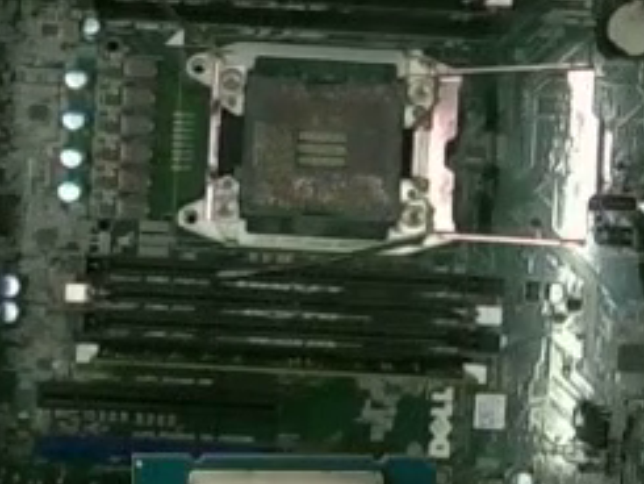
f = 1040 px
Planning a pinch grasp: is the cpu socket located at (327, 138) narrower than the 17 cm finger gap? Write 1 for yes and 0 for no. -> 1
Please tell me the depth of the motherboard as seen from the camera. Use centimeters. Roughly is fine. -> 39 cm
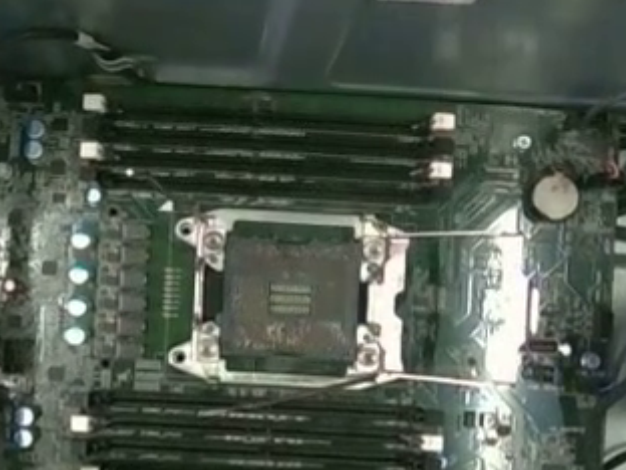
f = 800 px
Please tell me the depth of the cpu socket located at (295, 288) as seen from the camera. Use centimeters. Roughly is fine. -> 35 cm
